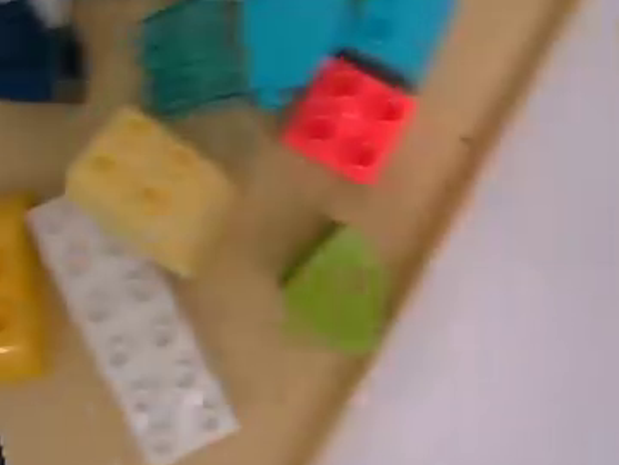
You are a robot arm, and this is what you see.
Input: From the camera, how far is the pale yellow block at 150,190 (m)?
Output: Approximately 0.213 metres.
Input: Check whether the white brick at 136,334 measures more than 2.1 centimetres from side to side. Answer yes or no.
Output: yes
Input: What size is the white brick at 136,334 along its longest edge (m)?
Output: I make the white brick at 136,334 about 0.097 metres.
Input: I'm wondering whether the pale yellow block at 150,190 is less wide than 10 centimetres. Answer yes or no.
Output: yes
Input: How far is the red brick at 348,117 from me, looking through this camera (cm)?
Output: 21.3 centimetres, roughly.
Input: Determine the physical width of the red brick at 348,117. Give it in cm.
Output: Looks like 3.3 centimetres.
